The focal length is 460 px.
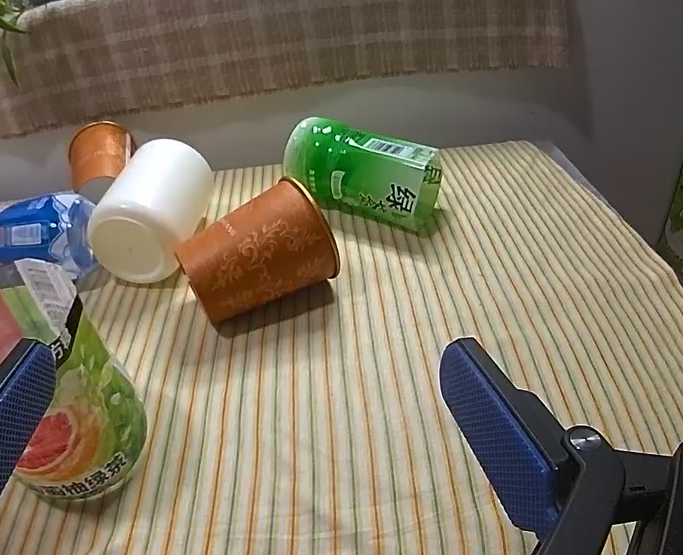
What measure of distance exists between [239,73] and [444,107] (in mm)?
225

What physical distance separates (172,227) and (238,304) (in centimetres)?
7.3

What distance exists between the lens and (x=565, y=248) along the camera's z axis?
1.084 feet

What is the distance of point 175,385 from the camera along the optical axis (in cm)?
25.1

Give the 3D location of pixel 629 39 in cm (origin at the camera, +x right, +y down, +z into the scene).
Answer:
(38.5, -27.1, 44.9)

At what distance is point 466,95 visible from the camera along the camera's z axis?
47.3 centimetres

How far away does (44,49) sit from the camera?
1.175ft

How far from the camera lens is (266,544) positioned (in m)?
0.183

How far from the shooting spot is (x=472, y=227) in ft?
1.173

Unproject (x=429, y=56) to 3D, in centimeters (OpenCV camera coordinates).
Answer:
(10.0, -22.2, 43.7)

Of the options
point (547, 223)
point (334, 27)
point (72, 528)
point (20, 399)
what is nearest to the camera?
point (20, 399)

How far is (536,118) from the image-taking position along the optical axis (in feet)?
1.660

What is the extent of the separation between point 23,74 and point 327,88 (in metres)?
0.329

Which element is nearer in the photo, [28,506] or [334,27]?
[28,506]

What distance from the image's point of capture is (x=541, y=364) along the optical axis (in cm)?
25.4

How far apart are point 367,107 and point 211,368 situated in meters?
0.328

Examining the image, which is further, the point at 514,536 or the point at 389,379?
the point at 389,379

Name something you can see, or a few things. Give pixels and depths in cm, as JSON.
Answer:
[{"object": "white cup", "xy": [150, 220], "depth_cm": 27.8}, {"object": "orange patterned cup", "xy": [260, 260], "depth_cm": 26.3}, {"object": "green cup", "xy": [367, 171], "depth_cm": 33.6}, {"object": "blue-orange cup", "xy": [24, 234], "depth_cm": 27.5}, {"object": "tilted grapefruit-label cup", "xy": [77, 407], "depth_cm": 16.2}]
